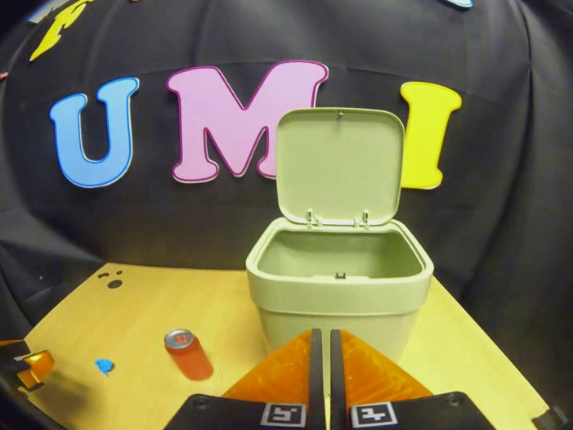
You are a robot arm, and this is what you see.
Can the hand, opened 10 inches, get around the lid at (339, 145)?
Yep.
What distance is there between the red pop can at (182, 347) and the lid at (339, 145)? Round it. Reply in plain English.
17 inches
